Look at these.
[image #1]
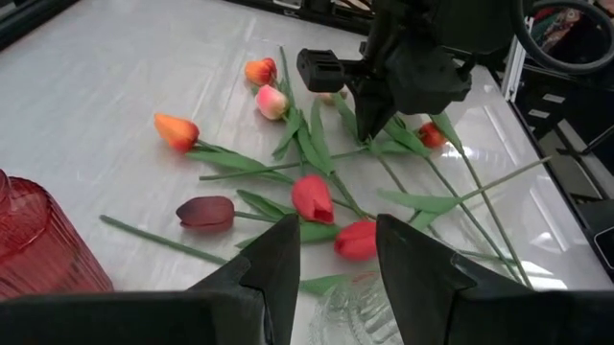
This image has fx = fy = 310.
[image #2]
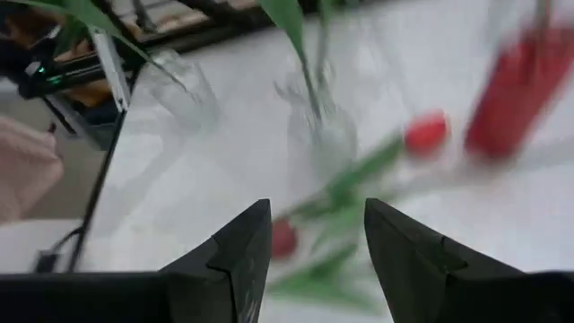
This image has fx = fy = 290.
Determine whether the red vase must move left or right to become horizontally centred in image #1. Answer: Right.
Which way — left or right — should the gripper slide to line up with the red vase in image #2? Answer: Right.
